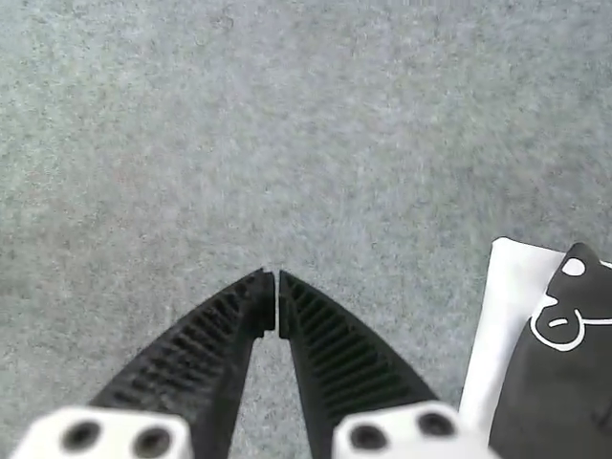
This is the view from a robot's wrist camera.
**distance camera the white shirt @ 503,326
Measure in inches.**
10.0

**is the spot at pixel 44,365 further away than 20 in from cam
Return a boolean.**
False

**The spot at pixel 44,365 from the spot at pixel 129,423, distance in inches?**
9.8

